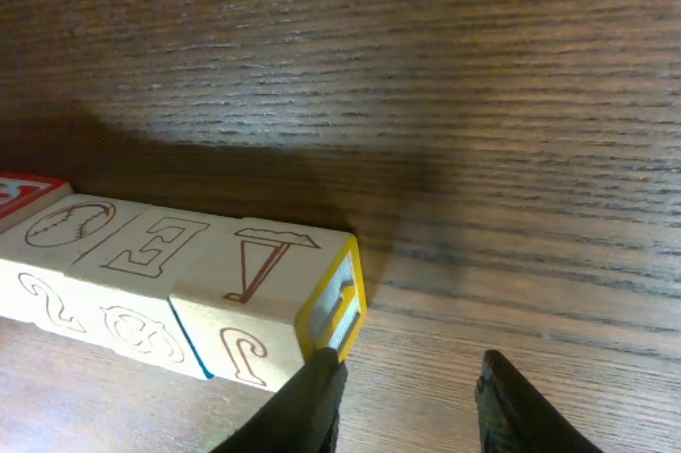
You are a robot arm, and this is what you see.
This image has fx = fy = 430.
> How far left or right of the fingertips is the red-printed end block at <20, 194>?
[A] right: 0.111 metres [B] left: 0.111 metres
[B]
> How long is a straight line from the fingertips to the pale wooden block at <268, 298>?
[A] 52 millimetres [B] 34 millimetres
[B]
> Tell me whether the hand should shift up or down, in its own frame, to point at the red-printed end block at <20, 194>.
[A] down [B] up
[B]
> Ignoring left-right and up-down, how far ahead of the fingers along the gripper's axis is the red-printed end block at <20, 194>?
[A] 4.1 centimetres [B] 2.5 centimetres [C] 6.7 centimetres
[A]
